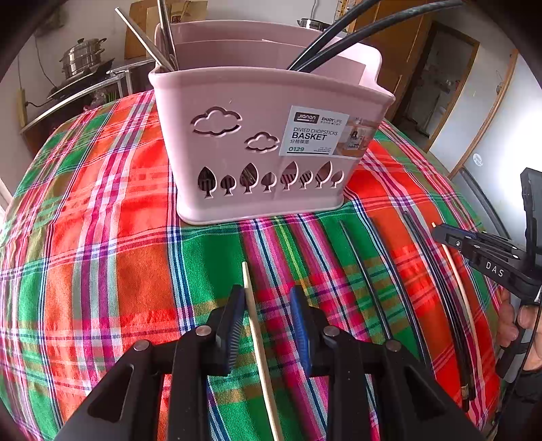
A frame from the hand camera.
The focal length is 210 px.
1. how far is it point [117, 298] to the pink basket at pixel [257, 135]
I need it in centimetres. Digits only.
13.4
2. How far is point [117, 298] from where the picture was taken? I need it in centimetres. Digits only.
10.7
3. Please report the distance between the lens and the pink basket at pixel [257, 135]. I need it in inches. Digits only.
4.1
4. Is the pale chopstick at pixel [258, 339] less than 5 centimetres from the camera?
No
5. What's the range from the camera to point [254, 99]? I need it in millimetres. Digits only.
85
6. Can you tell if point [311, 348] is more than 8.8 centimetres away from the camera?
No
